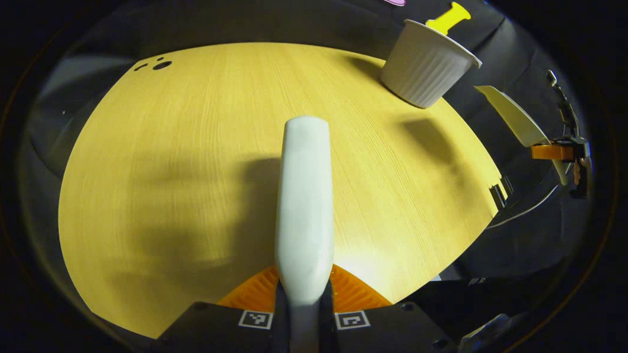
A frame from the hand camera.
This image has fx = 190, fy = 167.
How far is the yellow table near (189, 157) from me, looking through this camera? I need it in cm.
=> Approximately 19.4 centimeters.
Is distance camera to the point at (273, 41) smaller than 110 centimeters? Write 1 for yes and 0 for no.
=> 1
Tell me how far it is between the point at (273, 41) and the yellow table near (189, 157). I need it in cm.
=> 51.9 centimeters
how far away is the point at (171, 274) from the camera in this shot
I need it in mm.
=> Somewhere near 123 millimeters.
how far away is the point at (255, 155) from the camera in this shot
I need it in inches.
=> About 8.7 inches from the camera.
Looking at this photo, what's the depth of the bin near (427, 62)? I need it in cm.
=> Close to 29.1 centimeters.
